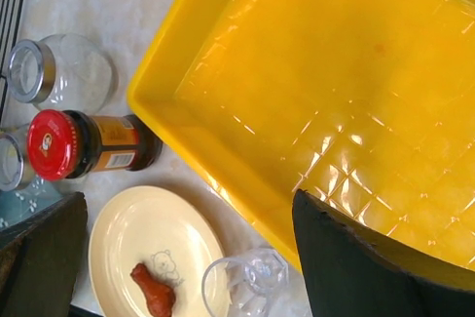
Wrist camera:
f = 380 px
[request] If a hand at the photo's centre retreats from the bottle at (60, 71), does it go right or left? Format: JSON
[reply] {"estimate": "right"}
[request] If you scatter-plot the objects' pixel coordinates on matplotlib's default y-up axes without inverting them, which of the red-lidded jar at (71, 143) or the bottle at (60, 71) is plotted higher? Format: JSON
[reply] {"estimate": "the red-lidded jar"}
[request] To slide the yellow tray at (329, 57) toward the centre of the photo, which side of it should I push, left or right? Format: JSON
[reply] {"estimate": "right"}
